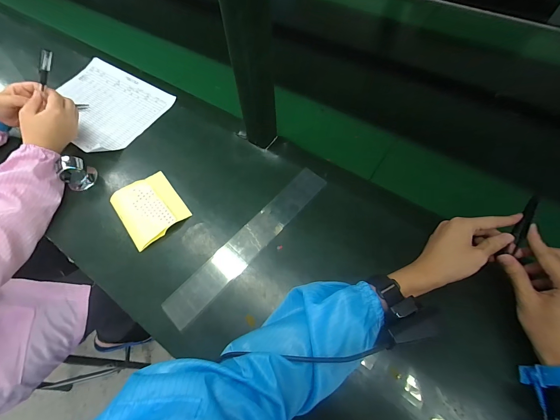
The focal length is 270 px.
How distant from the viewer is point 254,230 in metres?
0.432

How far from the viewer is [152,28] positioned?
896 millimetres

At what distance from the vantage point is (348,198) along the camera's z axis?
0.463 meters

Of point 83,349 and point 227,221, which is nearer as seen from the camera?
point 227,221

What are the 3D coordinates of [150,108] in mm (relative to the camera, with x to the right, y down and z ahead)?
(-289, -227, 597)

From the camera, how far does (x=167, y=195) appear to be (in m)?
0.468

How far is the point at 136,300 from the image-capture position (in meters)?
0.395

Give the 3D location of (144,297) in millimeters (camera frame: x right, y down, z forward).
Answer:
(-200, 130, 396)

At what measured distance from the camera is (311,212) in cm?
45.7

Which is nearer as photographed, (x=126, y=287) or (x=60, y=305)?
(x=126, y=287)

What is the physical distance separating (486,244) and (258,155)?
38.0 centimetres

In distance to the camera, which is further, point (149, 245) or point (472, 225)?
point (149, 245)

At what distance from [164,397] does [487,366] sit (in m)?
0.389

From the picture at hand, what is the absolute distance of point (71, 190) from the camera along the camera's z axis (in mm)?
500

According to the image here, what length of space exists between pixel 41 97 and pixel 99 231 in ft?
0.904

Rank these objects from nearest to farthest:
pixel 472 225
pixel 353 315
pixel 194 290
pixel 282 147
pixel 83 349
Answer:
pixel 353 315 → pixel 472 225 → pixel 194 290 → pixel 282 147 → pixel 83 349

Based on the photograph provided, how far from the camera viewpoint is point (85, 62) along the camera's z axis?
69.1cm

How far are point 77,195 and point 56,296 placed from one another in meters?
0.237

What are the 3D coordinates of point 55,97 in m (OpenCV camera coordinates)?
(-0.410, -0.206, 0.489)

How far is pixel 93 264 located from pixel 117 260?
0.039m

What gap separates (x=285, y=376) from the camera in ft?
0.927

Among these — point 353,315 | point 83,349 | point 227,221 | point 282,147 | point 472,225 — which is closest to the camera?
point 353,315

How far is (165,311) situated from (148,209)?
0.173 meters
